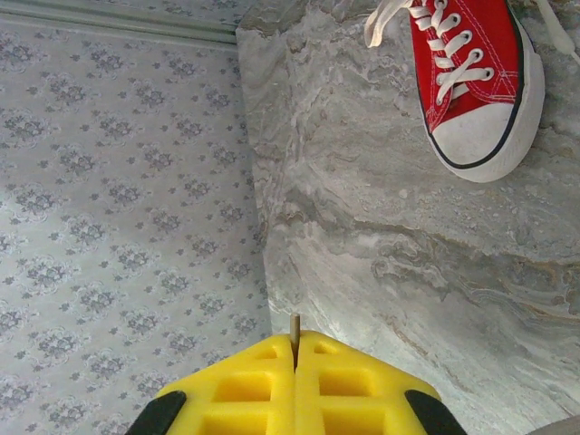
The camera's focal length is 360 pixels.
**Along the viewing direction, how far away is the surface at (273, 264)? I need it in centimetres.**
65.8 cm

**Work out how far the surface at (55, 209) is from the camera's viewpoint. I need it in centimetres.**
56.6 cm

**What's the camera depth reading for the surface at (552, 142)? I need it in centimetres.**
25.7 cm

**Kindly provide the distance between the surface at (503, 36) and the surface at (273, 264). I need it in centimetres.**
50.0 cm

